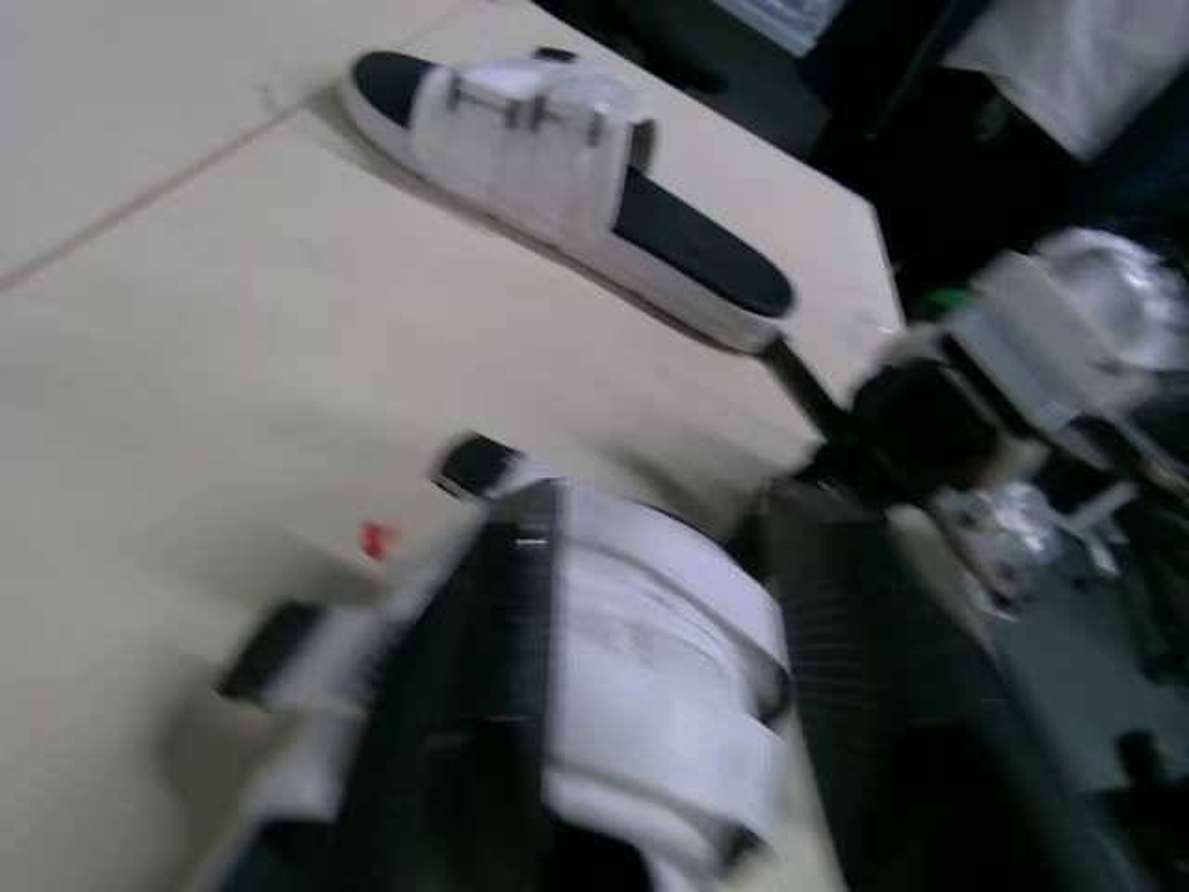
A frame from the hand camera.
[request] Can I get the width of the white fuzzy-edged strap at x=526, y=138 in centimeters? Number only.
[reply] 10.2
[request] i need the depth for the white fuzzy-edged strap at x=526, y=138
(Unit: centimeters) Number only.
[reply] 33.9
